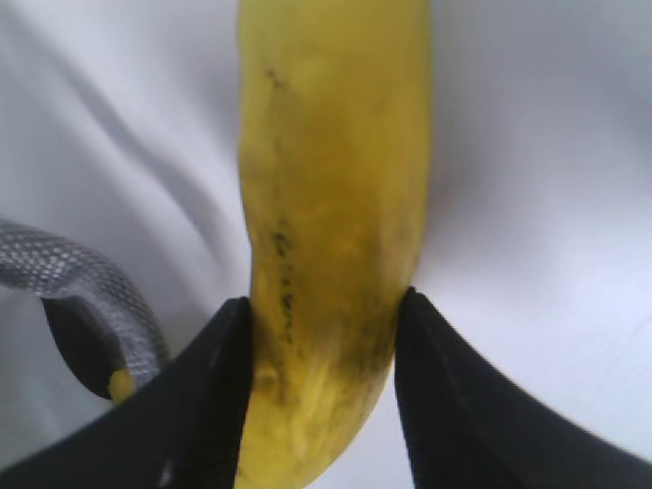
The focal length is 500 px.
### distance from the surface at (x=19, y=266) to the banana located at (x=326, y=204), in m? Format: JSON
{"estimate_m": 0.087}

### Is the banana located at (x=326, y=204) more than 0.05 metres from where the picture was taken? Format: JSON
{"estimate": true}

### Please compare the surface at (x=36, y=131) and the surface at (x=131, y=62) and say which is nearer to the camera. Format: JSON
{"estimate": "surface at (x=131, y=62)"}

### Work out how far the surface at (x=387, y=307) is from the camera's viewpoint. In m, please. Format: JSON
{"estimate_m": 0.104}

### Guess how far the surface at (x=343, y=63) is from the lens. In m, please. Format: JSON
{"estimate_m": 0.083}

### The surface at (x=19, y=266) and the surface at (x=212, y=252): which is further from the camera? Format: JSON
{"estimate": "surface at (x=212, y=252)"}

